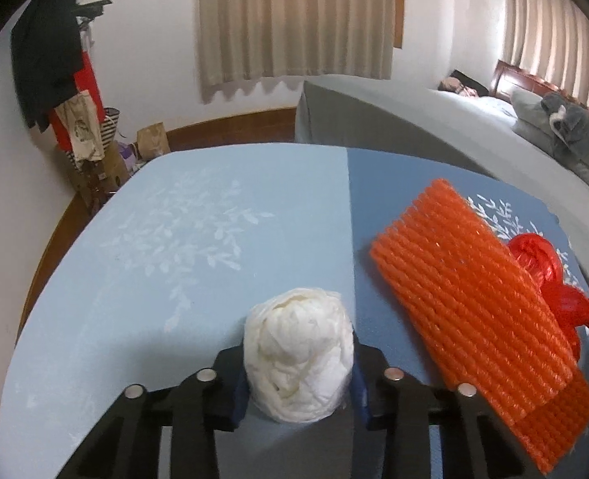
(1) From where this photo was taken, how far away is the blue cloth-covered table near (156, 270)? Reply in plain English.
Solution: From the lens, the blue cloth-covered table near (156, 270) is about 157 millimetres away.
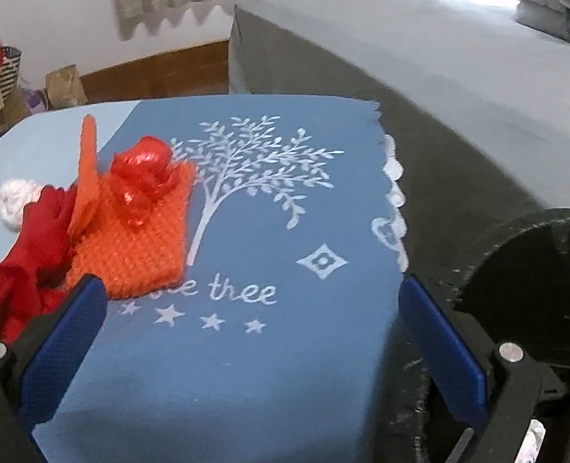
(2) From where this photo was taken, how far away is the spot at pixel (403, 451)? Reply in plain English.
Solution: From the lens, the spot at pixel (403, 451) is about 135 millimetres away.
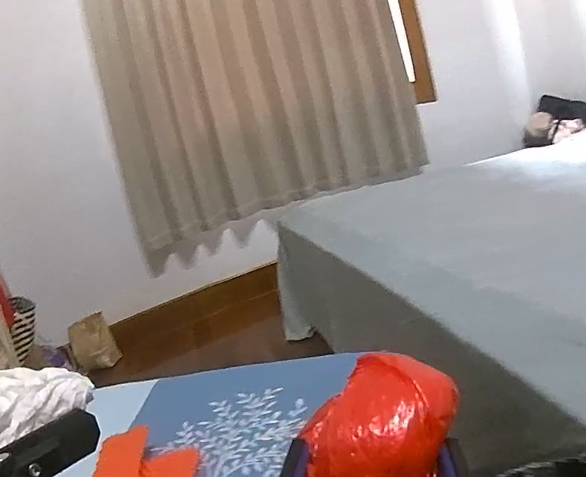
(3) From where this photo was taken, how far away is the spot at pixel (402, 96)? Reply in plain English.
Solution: From the lens, the spot at pixel (402, 96) is about 2343 millimetres away.
